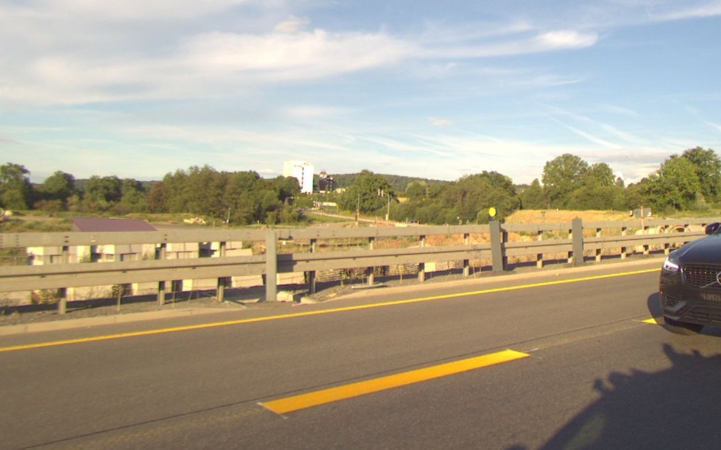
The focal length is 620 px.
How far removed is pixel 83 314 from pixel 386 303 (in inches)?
168

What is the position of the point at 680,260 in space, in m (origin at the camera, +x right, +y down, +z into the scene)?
(3.78, 0.41, 6.97)

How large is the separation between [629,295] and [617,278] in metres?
2.60

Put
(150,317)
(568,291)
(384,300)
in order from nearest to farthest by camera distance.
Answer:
1. (150,317)
2. (384,300)
3. (568,291)

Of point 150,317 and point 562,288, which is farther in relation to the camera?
point 562,288

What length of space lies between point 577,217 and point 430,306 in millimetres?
7428

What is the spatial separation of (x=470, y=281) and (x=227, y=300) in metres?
4.86

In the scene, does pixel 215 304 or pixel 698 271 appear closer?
pixel 698 271

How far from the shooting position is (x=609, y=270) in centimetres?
1449

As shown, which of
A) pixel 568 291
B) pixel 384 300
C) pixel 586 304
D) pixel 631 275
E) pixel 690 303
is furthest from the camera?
pixel 631 275

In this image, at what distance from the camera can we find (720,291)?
20.9 feet

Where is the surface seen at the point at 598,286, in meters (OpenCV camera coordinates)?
(4.59, 1.14, 11.52)

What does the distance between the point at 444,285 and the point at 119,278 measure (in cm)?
581

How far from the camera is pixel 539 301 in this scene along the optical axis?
9682mm

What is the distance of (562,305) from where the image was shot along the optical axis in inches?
366

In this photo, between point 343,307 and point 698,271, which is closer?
point 698,271

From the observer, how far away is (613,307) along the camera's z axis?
29.8 feet

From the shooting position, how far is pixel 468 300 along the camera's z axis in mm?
9992

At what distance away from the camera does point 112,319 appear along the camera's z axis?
845 cm

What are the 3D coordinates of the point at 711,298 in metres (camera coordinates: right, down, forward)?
(3.84, 0.78, 6.44)

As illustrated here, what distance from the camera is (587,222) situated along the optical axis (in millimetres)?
16003

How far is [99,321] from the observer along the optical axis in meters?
8.36

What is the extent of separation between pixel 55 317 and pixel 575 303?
742 centimetres
